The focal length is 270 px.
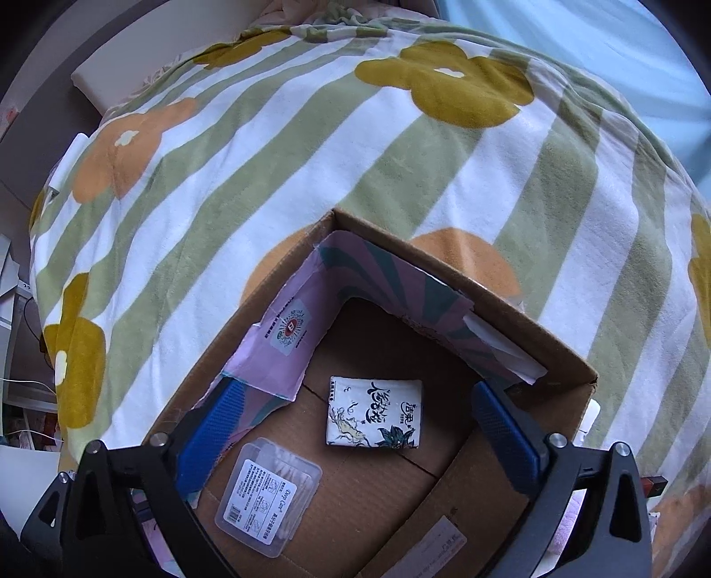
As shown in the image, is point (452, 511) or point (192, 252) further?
point (192, 252)

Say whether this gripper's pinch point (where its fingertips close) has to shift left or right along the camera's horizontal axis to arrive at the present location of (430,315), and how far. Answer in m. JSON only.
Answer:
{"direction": "right", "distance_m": 0.044}

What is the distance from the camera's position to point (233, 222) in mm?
248

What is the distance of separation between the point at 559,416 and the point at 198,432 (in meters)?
0.16

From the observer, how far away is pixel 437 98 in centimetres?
24.7

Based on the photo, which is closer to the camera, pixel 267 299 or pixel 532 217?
pixel 267 299

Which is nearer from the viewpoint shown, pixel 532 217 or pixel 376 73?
pixel 532 217

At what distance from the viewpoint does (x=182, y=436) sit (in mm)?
67

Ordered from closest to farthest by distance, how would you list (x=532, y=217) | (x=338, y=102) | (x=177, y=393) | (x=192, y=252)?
(x=177, y=393) → (x=532, y=217) → (x=192, y=252) → (x=338, y=102)

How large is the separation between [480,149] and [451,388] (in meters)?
0.24

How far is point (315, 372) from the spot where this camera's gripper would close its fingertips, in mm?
80

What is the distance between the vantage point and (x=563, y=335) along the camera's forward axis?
0.611ft

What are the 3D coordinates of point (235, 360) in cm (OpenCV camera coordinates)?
(-5.9, 2.8, 12.2)

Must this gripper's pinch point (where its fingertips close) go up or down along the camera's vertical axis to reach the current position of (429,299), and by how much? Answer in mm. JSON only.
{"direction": "up", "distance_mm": 39}

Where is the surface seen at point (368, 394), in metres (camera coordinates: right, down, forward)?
(0.008, 0.059, 0.172)

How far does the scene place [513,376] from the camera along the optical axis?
14.0cm

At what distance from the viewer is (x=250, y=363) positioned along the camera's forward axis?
0.426 feet

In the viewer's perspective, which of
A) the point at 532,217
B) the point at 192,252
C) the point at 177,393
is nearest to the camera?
the point at 177,393

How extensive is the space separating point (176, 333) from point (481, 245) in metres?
0.29

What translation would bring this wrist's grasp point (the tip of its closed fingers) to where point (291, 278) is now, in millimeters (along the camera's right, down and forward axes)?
(-33, -49, 3)

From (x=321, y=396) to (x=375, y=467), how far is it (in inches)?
2.71

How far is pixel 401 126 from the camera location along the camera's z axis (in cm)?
24.7

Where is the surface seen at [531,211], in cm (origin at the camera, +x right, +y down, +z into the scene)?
(17.1, -8.9, 21.4)

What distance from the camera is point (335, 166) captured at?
0.25 metres

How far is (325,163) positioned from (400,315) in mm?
176

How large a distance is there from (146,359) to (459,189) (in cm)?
35.4

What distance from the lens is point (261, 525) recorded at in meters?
0.14
